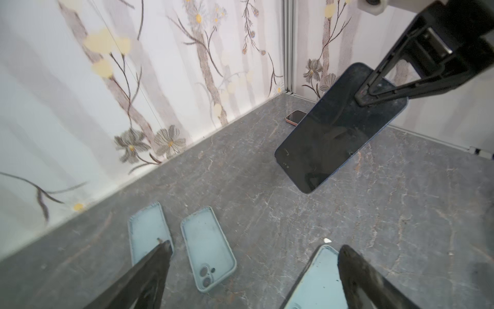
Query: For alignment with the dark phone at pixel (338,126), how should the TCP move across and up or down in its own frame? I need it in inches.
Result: 4.0in right, then 0.9in up
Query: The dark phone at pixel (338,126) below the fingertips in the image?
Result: No
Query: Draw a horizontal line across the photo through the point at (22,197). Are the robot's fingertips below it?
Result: Yes
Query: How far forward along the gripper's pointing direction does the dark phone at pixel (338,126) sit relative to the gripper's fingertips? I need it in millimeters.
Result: Approximately 130mm
